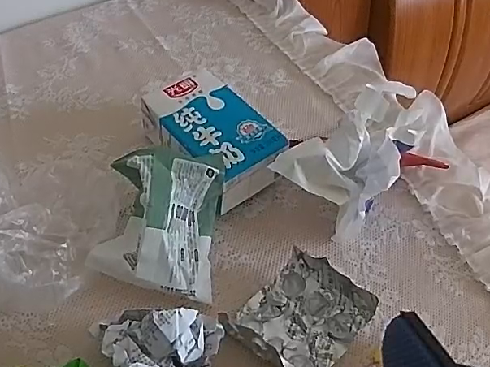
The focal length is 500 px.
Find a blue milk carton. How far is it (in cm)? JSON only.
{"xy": [218, 135], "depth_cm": 35.9}
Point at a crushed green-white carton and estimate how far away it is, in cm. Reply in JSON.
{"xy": [165, 231], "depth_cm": 30.6}
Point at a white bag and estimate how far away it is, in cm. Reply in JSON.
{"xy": [357, 150], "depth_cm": 32.1}
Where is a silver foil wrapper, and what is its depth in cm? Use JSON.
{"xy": [300, 313], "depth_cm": 31.7}
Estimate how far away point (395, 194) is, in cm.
38.3
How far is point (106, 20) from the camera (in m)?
0.531
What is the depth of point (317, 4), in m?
0.558
